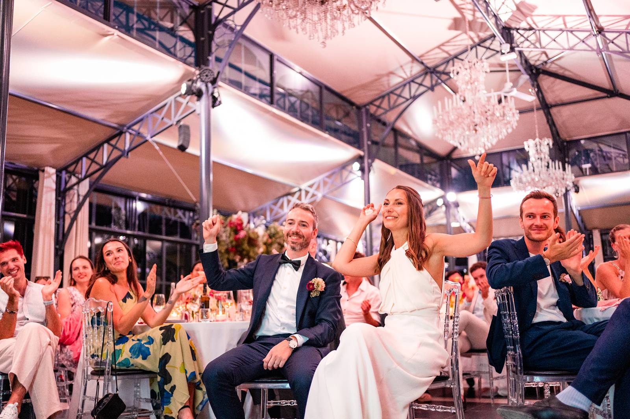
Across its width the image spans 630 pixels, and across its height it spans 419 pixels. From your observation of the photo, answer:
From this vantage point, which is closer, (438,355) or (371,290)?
(438,355)

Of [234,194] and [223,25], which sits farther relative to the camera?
[234,194]

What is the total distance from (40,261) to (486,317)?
277 inches

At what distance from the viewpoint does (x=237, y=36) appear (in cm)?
815

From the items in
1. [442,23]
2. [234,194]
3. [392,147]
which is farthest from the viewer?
[392,147]

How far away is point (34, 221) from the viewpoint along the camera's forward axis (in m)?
9.62

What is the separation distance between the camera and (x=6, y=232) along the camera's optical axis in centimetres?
939

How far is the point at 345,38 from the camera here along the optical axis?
1027 cm

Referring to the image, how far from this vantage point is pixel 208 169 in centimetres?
773

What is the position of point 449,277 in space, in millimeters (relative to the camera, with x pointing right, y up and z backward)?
(1964, -992, -8430)

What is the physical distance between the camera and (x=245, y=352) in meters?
3.12

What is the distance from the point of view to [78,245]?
382 inches

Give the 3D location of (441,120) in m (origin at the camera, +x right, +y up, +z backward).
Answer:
(2.09, 1.48, -9.56)

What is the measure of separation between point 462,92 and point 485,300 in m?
4.22

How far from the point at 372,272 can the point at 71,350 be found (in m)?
3.62

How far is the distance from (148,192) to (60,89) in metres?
3.81

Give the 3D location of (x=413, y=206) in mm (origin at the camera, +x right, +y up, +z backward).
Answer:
(483, 16, -2840)

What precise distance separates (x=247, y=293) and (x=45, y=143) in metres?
6.02

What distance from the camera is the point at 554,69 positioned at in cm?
1312

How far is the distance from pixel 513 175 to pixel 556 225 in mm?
13177

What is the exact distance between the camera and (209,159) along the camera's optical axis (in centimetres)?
779

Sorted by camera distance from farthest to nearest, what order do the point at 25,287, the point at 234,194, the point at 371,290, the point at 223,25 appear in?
the point at 234,194
the point at 223,25
the point at 371,290
the point at 25,287

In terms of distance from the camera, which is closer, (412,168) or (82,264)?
(82,264)
